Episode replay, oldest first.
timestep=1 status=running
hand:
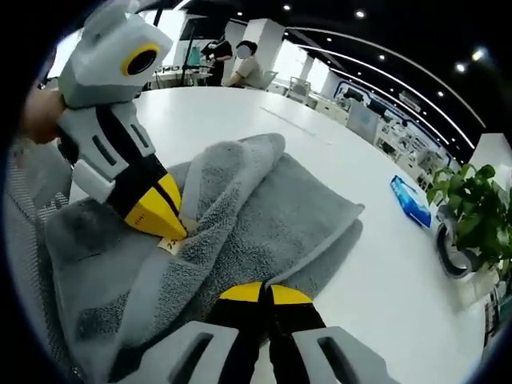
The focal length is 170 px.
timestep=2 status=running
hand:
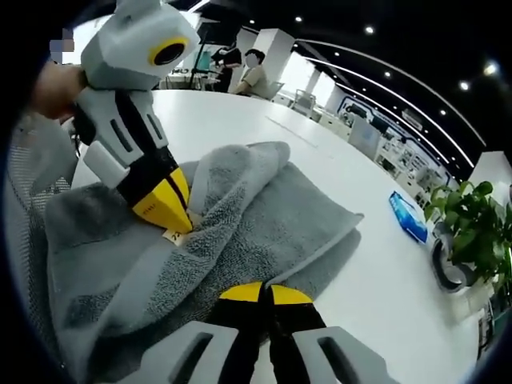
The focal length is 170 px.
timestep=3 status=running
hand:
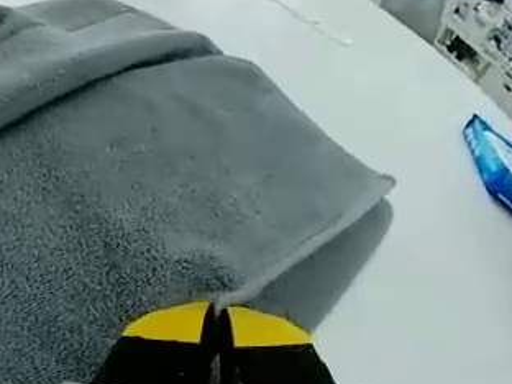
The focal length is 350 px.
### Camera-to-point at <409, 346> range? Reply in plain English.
The camera is 17.3 cm from the point at <409, 346>.

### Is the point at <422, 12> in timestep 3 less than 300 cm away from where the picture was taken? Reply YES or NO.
YES

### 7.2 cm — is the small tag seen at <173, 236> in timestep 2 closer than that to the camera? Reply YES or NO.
NO

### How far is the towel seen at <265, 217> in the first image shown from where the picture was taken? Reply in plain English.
Roughly 15.2 cm.

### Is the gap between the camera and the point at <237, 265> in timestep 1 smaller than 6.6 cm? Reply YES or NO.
NO

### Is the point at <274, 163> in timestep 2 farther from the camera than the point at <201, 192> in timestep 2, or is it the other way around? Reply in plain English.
The point at <274, 163> in timestep 2 is deeper.

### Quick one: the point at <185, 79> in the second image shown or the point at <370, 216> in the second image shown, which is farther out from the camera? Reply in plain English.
the point at <185, 79> in the second image shown

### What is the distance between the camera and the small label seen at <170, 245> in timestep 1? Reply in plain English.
Estimated at 10.4 cm.

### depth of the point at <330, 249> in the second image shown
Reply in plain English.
Looks like 16.8 cm.

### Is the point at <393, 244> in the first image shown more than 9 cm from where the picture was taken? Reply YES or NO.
YES

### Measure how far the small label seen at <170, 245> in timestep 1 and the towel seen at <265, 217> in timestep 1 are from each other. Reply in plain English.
I get 8.5 cm.

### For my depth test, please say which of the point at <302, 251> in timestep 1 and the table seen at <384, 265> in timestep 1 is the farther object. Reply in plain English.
The table seen at <384, 265> in timestep 1 is the more distant one.

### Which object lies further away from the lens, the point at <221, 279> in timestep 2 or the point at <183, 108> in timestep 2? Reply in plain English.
I think the point at <183, 108> in timestep 2.

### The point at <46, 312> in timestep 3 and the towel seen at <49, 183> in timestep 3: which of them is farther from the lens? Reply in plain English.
The towel seen at <49, 183> in timestep 3 is further.

